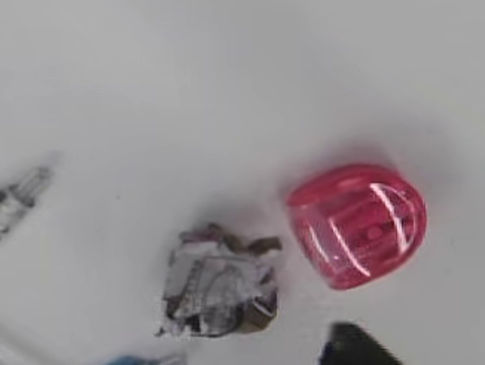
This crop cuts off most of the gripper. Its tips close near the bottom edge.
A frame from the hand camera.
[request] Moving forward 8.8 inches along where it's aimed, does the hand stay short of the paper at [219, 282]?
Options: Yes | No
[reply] No
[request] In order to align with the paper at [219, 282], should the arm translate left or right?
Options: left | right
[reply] right
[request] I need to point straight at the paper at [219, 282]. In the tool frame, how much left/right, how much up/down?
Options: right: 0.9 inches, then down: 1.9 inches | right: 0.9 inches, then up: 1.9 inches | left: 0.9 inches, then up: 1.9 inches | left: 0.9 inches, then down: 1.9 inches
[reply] right: 0.9 inches, then down: 1.9 inches
